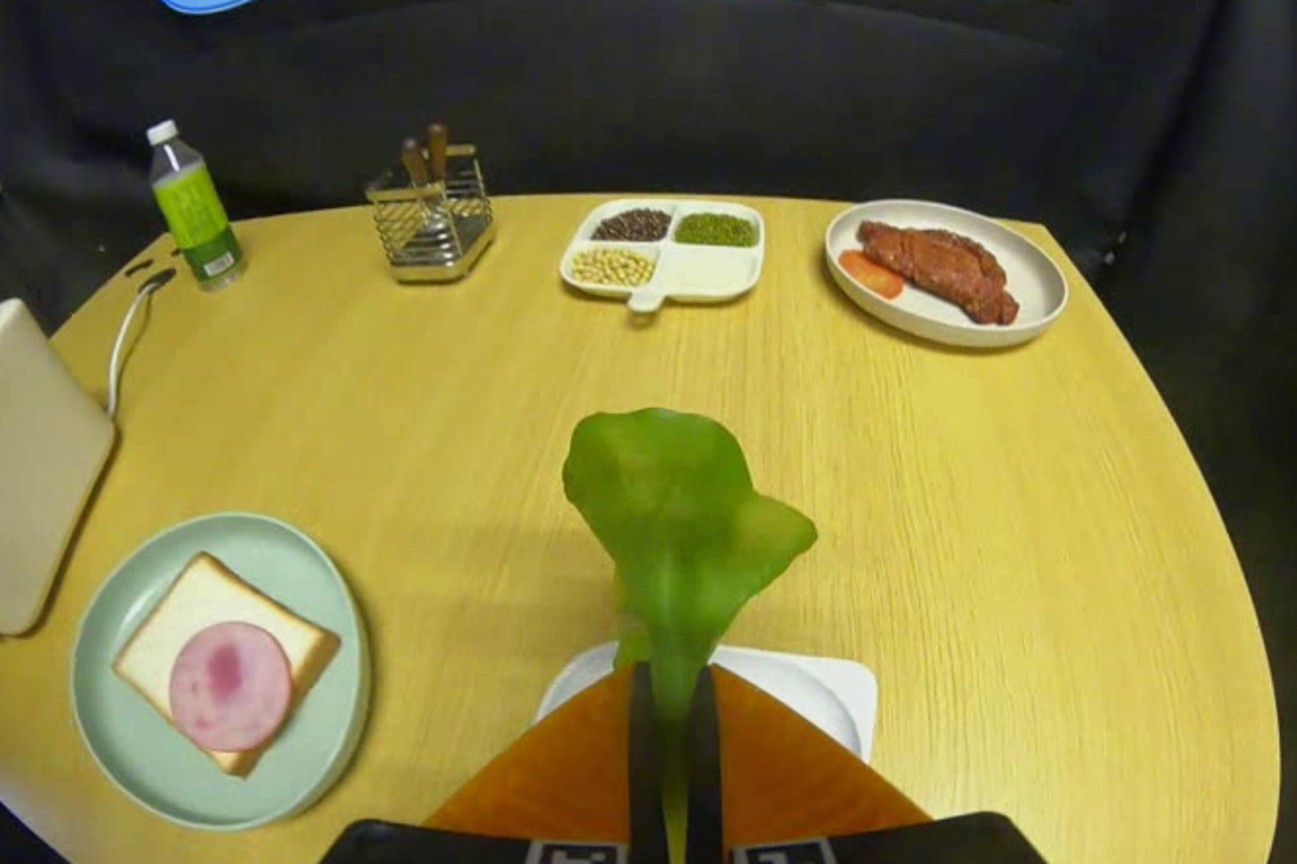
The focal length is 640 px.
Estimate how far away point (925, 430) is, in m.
0.374
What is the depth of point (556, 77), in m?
0.570
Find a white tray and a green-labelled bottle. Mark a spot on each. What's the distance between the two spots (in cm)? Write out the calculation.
White tray: pixel (705, 272), depth ~ 48.4 cm
Green-labelled bottle: pixel (184, 184), depth ~ 45.1 cm
Offset across the image ~ 53.3 cm
Depth offset = 48.4 - 45.1 = 3.3 cm
Distance = sqrt(offset across the image**2 + depth offset**2) = sqrt(53.3**2 + 3.3**2) = 53.4 cm
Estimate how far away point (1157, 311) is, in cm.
66.7
